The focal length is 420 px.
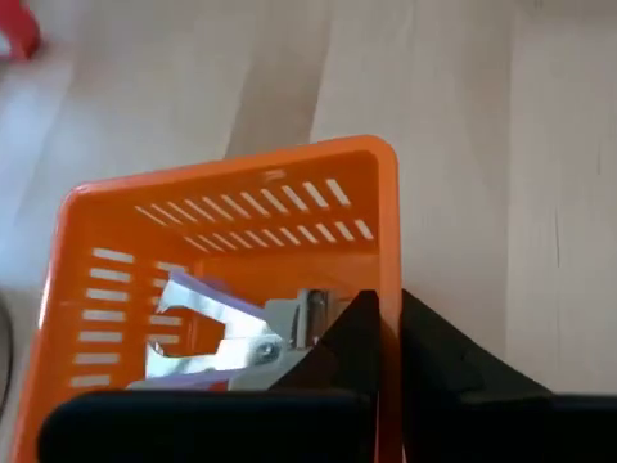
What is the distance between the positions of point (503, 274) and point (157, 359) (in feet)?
0.426

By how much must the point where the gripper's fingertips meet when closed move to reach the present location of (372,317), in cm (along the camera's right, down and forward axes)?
(-0.6, -0.2, -2.2)

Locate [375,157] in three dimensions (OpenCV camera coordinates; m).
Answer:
(0.016, -0.018, 0.100)

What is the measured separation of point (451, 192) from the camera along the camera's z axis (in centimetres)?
17.3

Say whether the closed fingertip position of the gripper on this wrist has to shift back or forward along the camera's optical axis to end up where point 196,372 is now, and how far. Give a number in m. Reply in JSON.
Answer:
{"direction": "forward", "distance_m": 0.028}

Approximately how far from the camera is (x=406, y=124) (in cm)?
19.2

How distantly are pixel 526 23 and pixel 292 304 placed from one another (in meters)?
0.171

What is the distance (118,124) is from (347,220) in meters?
0.195

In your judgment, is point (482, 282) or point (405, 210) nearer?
point (482, 282)

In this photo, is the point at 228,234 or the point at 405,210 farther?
the point at 405,210

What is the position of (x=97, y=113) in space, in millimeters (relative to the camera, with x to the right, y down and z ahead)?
(-134, -75, 275)

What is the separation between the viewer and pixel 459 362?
0.215ft

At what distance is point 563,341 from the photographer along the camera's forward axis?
13.9 cm

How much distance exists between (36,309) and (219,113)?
144 millimetres

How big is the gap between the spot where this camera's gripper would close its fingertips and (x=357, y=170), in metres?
0.037

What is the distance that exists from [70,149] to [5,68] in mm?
123

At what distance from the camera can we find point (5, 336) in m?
0.229

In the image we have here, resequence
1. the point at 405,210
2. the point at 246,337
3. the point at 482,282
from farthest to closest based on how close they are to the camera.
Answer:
the point at 405,210 > the point at 482,282 > the point at 246,337

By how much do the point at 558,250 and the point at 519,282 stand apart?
0.019m

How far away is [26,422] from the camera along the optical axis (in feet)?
0.395

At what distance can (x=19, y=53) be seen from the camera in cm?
31.7

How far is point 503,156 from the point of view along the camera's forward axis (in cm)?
17.0

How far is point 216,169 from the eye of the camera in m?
0.119

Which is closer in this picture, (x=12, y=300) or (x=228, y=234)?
(x=228, y=234)

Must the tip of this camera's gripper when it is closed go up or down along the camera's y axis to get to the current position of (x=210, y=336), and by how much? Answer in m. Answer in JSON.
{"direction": "down", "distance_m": 0.020}

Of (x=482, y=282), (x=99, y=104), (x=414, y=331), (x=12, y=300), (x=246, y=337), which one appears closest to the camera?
(x=414, y=331)

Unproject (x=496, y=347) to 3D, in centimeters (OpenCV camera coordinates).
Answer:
(6.9, 4.2, 14.6)
